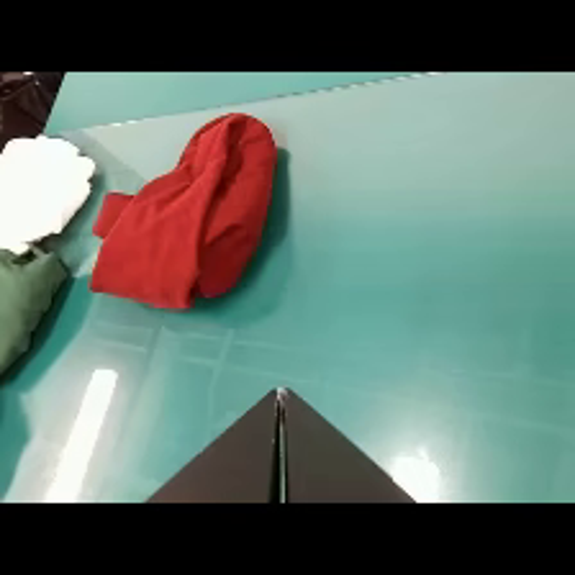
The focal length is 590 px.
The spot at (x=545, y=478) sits 41.9 centimeters from the camera.
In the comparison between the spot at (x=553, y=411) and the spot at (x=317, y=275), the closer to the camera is the spot at (x=553, y=411).
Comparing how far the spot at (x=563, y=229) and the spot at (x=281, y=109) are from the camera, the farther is the spot at (x=281, y=109).
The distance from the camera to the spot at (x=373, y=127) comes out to 62.0 centimeters.
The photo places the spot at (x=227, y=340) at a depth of 62.2 centimeters.
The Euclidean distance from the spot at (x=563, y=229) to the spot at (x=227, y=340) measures 32.6 centimeters.
